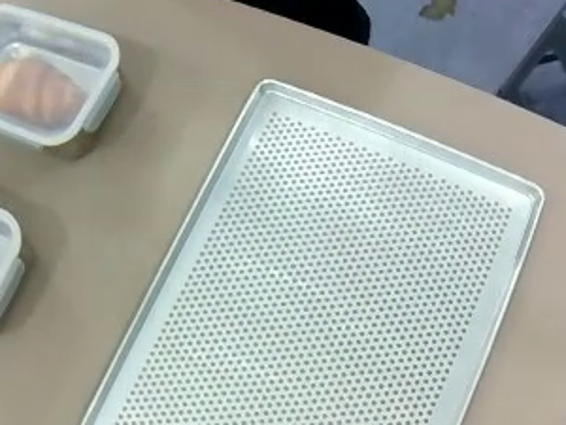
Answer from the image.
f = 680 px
Operator: Given pixel (180, 316) and pixel (157, 4), return the one closer to the camera.
Options: pixel (157, 4) | pixel (180, 316)
Robot: pixel (180, 316)
Operator: How far into the scene is pixel (444, 255), counting from the camera?
Options: 63.0 centimetres | 108.3 centimetres
Robot: 63.0 centimetres
Operator: How far is pixel (19, 108) located from pixel (136, 240)?
Options: 13.4 centimetres | 19.7 centimetres | 28.9 centimetres
Robot: 19.7 centimetres
Operator: what depth is pixel (136, 240) at
Options: 65.0 centimetres | 31.9 centimetres
Robot: 65.0 centimetres
Operator: What is the distance between the camera and pixel (19, 108)?
Options: 39.4 centimetres | 117.9 centimetres | 68.2 centimetres
Robot: 68.2 centimetres
Operator: Tell me the distance between the camera and pixel (397, 286).
Options: 62.2 centimetres | 36.5 centimetres
Robot: 62.2 centimetres
